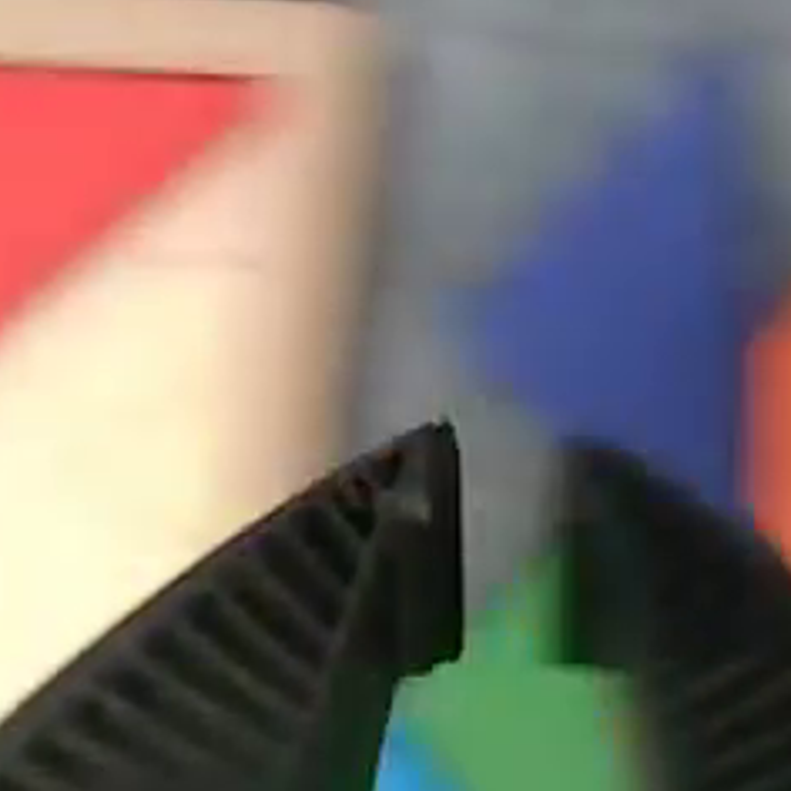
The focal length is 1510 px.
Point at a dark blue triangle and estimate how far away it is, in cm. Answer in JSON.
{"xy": [625, 286], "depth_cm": 17.7}
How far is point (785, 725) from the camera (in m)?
0.094
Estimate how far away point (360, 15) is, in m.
0.188
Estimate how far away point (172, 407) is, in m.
0.180
